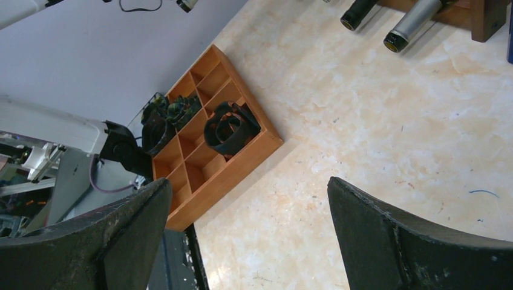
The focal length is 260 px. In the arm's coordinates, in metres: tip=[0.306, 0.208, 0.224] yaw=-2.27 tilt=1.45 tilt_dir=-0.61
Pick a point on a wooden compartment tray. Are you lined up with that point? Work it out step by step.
Wooden compartment tray: at (196, 193)
Spot straight below the gripper: (361, 245)
Offset right in the picture: about -0.237 m
Offset up in the picture: about 0.104 m
Picture right, in the arm's axes = (cos(yaw), sin(yaw)) = (cos(-2.27), sin(-2.27)) = (-0.644, -0.765)
Picture up, in the arm's axes = (-sin(yaw), cos(yaw)) = (0.765, -0.644)
Move = offset right * picture right + offset up * picture up = -0.237 * (-0.644, -0.765) + 0.104 * (0.765, -0.644) = (0.232, 0.114) m
Goal = tip + move = (0.306, 0.208) + (0.232, 0.114) = (0.538, 0.322) m
Length of the move = sqrt(0.232^2 + 0.114^2) = 0.258 m
Lined up (within 0.02 m)? 0.258 >= 0.02, so no
